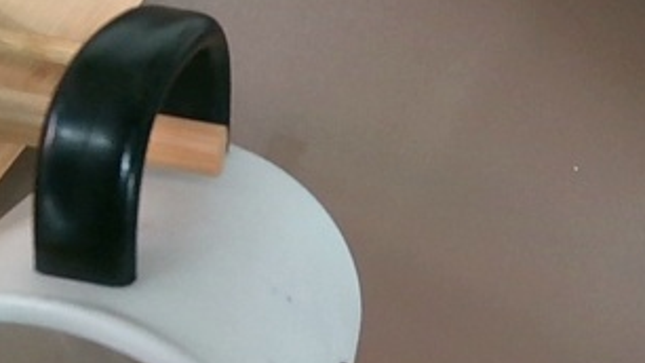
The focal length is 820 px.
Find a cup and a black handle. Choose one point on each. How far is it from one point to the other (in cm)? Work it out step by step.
Cup: at (140, 342), depth ≈ 11.4 cm
Black handle: at (152, 62), depth ≈ 12.0 cm
Difference in the image plane ≈ 4.0 cm
Depth difference = 12.0 - 11.4 = 0.6 cm
Distance = √(difference in the image plane² + depth difference²) = √(4.0² + 0.6²) = 4.0 cm
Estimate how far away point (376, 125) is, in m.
0.52
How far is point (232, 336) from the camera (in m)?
0.12
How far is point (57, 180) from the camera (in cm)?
11.3
